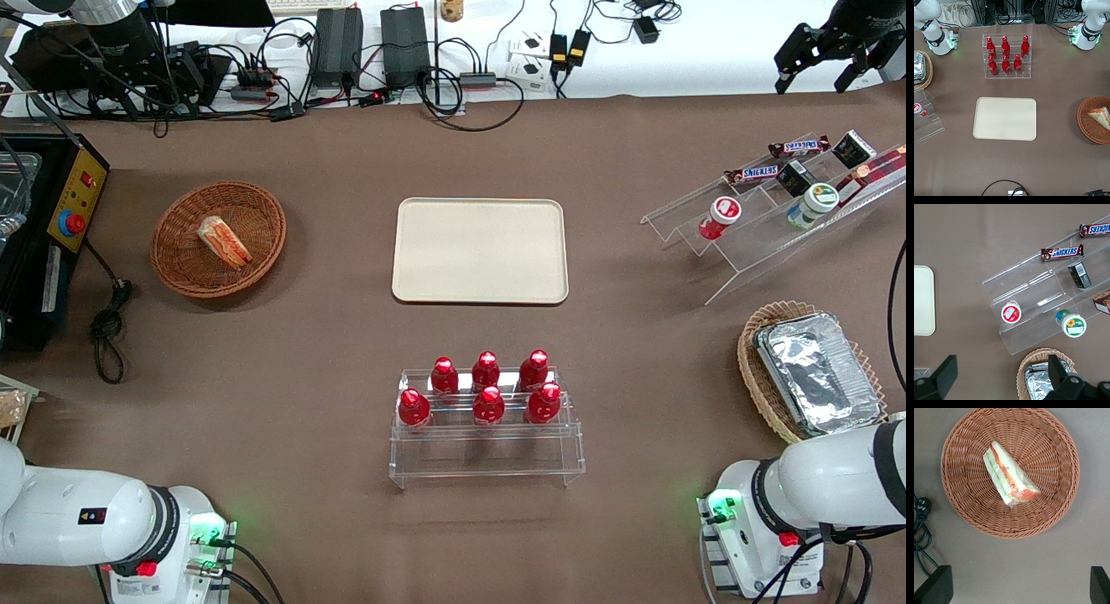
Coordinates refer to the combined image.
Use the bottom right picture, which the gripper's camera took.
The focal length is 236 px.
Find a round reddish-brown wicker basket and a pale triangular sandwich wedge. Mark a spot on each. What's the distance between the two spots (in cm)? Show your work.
Round reddish-brown wicker basket: pixel (1058, 509), depth ≈ 51.3 cm
Pale triangular sandwich wedge: pixel (1010, 473), depth ≈ 44.7 cm
Difference in the image plane ≈ 12.0 cm
Depth difference = 51.3 − 44.7 = 6.6 cm
Total distance = √(difference in the image plane² + depth difference²) = √(12.0² + 6.6²) = 13.7 cm
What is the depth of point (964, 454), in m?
0.52
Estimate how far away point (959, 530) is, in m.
0.59
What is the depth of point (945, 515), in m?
0.58
